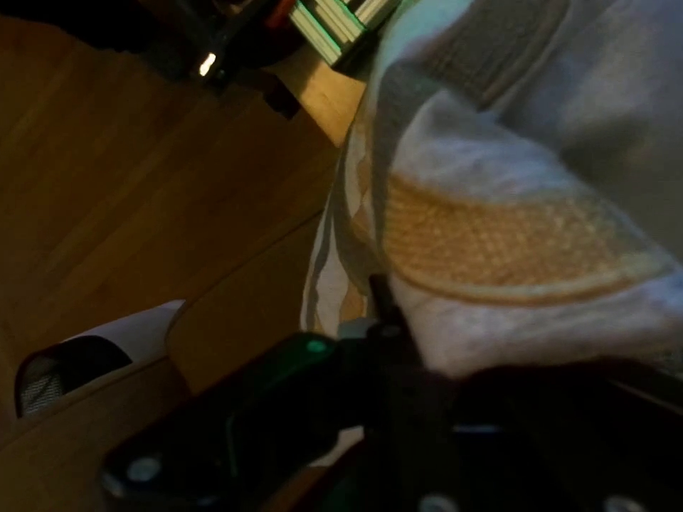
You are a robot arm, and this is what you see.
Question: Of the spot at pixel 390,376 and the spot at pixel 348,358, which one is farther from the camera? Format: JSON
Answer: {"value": "spot at pixel 348,358"}

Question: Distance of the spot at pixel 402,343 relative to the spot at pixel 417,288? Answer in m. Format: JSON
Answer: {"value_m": 0.014}

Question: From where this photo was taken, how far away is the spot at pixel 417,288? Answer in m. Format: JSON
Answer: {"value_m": 0.126}

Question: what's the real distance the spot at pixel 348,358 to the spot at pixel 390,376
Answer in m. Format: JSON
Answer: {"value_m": 0.025}

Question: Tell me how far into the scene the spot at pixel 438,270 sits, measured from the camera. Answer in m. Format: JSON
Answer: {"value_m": 0.124}

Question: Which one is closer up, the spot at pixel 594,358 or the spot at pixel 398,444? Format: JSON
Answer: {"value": "spot at pixel 398,444"}

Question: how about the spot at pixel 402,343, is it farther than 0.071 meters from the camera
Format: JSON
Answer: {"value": true}

